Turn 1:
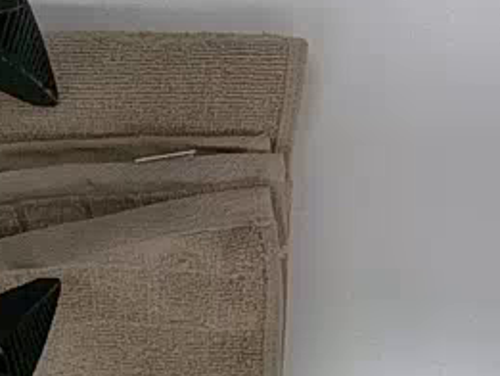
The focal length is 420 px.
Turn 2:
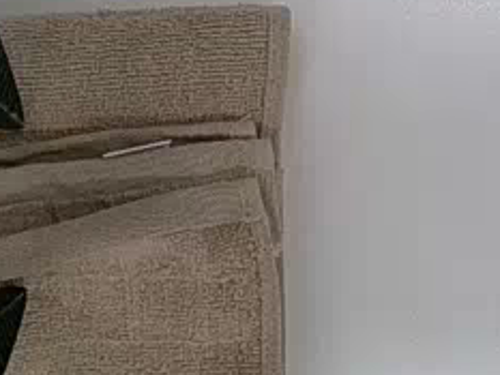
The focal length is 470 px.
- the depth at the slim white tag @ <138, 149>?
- about 18.5 cm
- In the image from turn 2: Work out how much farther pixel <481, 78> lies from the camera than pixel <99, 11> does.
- about 3.1 cm
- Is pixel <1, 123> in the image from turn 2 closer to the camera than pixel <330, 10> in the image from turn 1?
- yes
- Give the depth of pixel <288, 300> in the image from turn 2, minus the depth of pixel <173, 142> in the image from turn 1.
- 3.4 cm
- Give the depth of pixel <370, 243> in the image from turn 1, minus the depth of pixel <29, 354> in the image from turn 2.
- 3.2 cm
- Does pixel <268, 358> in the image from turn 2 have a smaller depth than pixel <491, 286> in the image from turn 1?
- yes
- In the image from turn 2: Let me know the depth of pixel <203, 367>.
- about 20.0 cm
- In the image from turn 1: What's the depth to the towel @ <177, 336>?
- about 21.0 cm
